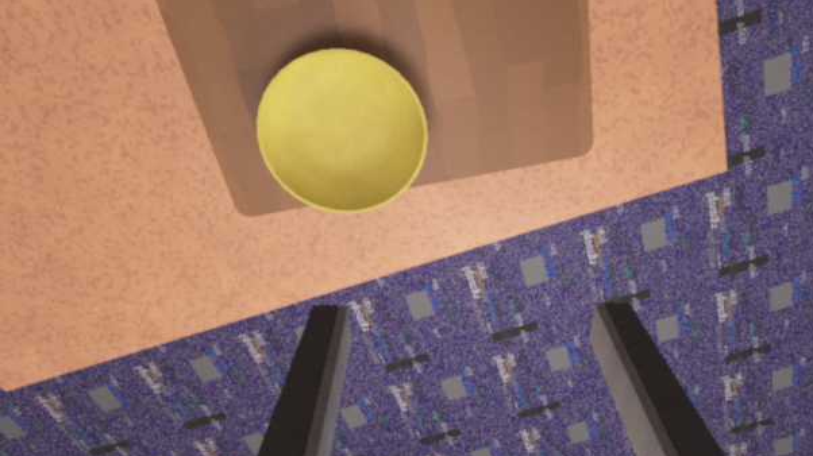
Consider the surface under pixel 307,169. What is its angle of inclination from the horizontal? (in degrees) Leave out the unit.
38
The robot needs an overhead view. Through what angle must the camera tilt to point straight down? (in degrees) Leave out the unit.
27
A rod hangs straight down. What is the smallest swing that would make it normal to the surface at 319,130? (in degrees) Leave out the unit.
0
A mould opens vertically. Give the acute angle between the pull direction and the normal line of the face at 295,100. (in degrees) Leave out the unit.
34
